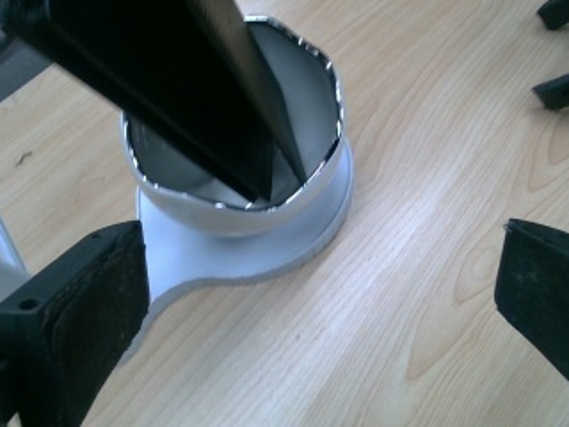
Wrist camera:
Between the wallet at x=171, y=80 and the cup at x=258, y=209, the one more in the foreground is the wallet.
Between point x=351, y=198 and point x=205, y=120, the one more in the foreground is point x=205, y=120.
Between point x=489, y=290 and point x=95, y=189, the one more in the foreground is point x=489, y=290.
